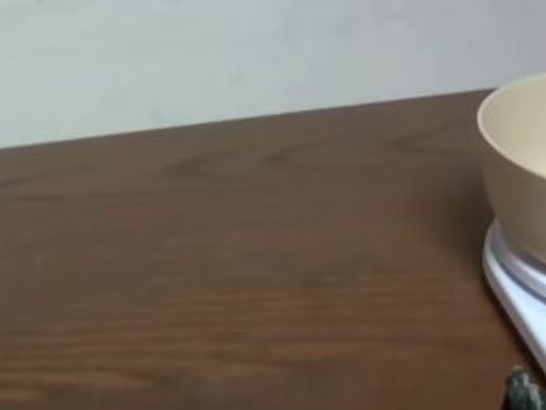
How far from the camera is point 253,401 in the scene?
299 millimetres

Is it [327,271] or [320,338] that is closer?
[320,338]

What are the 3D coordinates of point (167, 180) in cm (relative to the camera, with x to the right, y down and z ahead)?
(-9.2, -2.1, 50.7)

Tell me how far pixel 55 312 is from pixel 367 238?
214 mm

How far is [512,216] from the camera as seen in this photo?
304 millimetres

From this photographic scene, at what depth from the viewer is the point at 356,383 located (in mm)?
305

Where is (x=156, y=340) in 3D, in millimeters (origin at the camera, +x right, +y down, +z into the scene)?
(-69, 80, 342)

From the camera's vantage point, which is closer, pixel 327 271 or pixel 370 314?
pixel 370 314

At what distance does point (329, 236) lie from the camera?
0.419 metres

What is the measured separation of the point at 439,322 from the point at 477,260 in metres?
0.064

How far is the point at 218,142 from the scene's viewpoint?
0.564 meters

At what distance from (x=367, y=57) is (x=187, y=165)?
0.709 ft

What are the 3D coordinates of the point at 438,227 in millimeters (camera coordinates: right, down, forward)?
(113, 16, 418)

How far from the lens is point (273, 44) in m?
0.581

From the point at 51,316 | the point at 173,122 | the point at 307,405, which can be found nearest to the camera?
the point at 307,405

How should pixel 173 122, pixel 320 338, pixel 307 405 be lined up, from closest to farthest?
pixel 307 405, pixel 320 338, pixel 173 122

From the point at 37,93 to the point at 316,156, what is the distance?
0.288 metres

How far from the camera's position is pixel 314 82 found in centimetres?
60.5

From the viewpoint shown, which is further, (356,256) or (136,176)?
(136,176)

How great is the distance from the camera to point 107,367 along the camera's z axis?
1.069ft

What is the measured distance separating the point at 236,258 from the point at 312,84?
0.266m

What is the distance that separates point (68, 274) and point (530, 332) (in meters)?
0.290

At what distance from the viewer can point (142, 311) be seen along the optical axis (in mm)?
364
